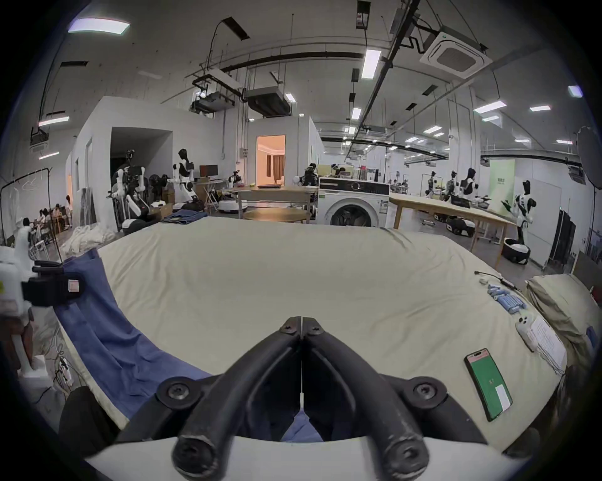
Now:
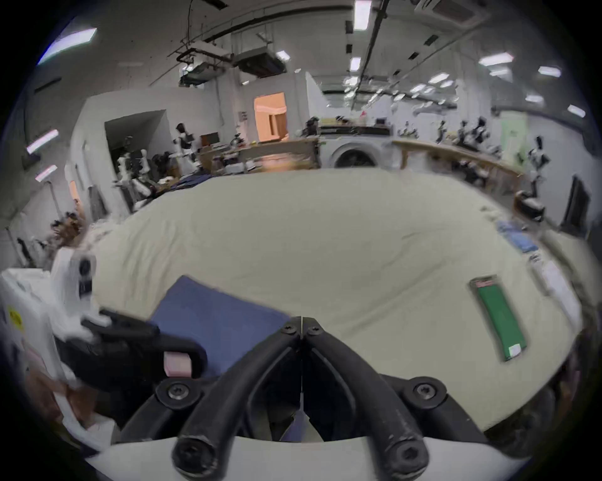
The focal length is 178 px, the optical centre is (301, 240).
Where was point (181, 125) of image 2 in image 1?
[183, 151]
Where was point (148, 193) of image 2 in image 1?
[139, 213]
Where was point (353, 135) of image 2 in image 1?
[352, 190]
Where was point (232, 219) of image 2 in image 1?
[230, 278]
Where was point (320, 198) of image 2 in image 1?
[321, 264]
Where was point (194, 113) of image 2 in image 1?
[198, 141]
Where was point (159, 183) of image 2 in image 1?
[152, 205]
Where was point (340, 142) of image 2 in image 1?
[339, 197]
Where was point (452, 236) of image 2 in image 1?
[450, 308]
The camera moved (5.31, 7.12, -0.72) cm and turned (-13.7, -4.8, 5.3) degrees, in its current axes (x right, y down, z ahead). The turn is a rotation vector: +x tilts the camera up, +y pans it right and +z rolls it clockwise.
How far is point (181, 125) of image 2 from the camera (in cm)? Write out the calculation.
In image 1: (183, 151)
Lens distortion: too large to triangulate
Estimated depth: about 265.6 cm
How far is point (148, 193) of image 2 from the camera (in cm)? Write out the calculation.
In image 1: (139, 213)
Lens distortion: too large to triangulate
Estimated depth: about 212.3 cm
